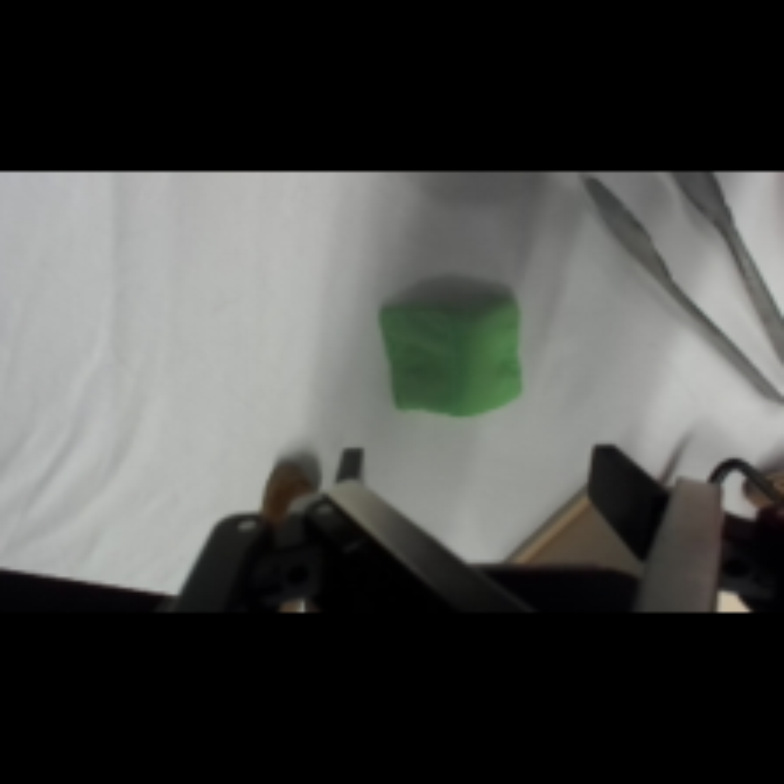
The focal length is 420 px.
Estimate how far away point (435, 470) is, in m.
0.35
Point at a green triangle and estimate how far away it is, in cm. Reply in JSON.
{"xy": [453, 351], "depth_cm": 28.1}
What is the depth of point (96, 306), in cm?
31.7
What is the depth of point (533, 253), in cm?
29.9
